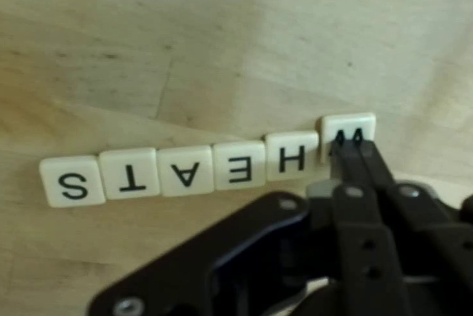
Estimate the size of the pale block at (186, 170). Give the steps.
Actual span ≈ 1.8 cm
Edges: (159, 173), (212, 169)
Span in pixels = √((212 - 159)² + (173 - 169)²) = 53 px
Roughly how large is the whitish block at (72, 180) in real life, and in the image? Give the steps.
Actual span ≈ 1.8 cm
Edges: (43, 184), (100, 178)
Span in pixels = √((100 - 43)² + (184 - 178)²) = 57 px
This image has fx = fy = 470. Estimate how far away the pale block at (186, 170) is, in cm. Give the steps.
Distance from the camera = focal length · actual span / span in pixels = 470 · 1.8 / 53 = 16.0 cm
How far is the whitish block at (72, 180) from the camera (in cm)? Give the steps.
Distance from the camera = focal length · actual span / span in pixels = 470 · 1.8 / 57 = 14.8 cm
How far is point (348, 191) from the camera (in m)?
0.126
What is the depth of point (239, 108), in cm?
15.8
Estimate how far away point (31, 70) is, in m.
0.140
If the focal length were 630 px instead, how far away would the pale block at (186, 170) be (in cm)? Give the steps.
Distance from the camera = focal length · actual span / span in pixels = 630 · 1.8 / 53 = 21.4 cm
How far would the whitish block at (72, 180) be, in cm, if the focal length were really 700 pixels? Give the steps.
Distance from the camera = focal length · actual span / span in pixels = 700 · 1.8 / 57 = 22.1 cm
